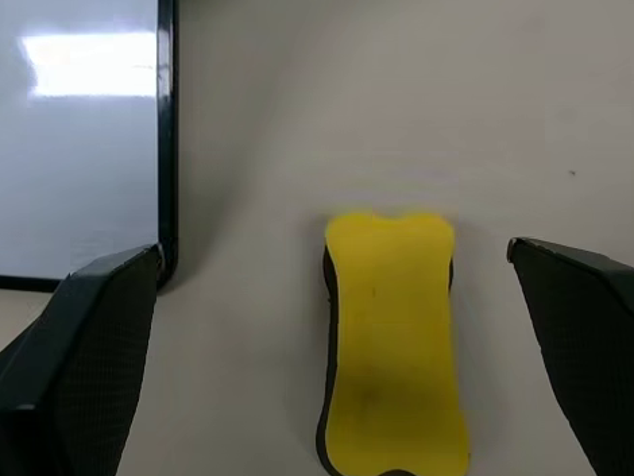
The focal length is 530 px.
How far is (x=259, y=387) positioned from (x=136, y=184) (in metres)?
0.065

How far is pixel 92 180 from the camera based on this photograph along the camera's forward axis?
0.446 feet

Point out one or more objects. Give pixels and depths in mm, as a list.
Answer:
- eraser (390, 347): 137 mm

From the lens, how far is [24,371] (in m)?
0.060

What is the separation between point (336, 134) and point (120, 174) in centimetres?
6.6

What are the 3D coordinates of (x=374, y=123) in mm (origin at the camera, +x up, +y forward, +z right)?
(36, 166, 18)

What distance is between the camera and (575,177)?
164 mm

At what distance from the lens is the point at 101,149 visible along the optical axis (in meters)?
0.134

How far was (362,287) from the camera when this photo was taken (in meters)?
0.140

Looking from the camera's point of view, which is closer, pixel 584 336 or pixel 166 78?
pixel 584 336

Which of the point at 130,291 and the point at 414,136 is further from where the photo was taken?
the point at 414,136

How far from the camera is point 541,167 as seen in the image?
0.165 meters

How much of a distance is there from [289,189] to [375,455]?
0.252ft

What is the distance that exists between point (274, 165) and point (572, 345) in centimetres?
10.0

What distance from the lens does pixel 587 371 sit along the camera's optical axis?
8.2 centimetres

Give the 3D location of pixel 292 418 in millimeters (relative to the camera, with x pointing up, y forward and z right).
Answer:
(-50, 149, -7)

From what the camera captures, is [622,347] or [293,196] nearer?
[622,347]

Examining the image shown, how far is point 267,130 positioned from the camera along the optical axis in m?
0.163
